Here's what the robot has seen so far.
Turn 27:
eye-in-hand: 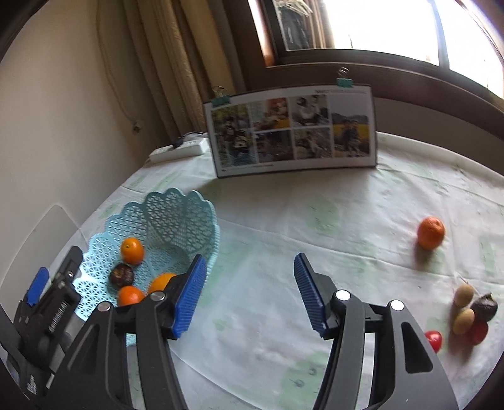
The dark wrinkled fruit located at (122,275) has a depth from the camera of 19.9 cm.
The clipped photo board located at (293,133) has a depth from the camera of 29.4 cm.
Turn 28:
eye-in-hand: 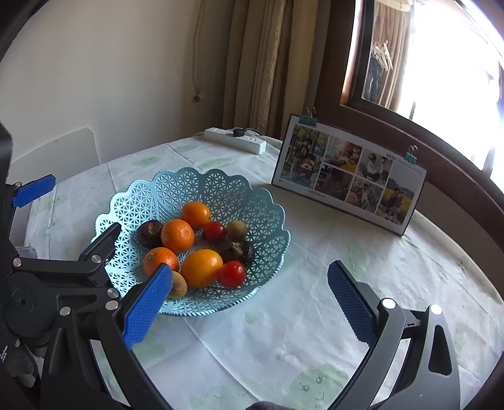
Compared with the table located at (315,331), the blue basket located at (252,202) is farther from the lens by 9.9 cm.
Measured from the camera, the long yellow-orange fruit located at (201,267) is 17.2 cm away.
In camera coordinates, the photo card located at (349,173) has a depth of 31.6 cm.
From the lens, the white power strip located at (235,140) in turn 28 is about 50.2 cm away.
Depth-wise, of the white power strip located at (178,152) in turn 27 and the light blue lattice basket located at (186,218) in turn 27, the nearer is the light blue lattice basket.
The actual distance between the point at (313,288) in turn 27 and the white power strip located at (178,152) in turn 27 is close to 48.9 cm.
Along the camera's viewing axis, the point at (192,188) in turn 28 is 28.0 cm out.
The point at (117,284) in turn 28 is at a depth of 13.6 cm.
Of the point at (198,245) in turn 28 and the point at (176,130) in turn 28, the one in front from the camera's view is the point at (198,245) in turn 28.
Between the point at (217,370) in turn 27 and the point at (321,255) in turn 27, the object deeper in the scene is the point at (321,255) in turn 27.
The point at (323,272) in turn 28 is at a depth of 22.7 cm.
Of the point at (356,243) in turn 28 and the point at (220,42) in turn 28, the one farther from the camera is the point at (220,42) in turn 28.
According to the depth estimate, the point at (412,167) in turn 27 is 25.8 cm from the camera.
